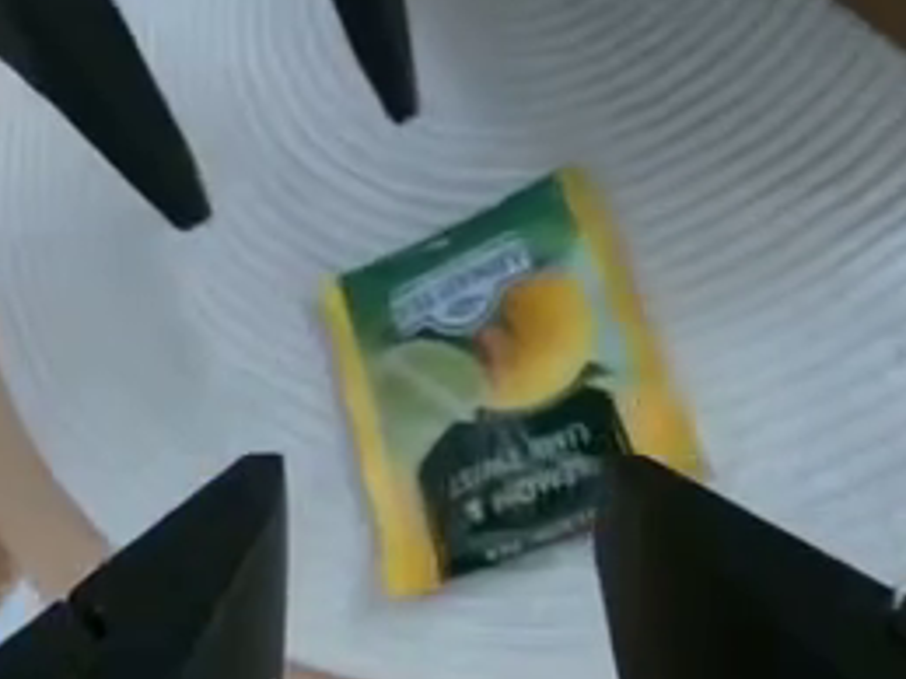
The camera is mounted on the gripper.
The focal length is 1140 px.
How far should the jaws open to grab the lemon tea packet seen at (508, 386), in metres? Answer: Approximately 0.065 m.
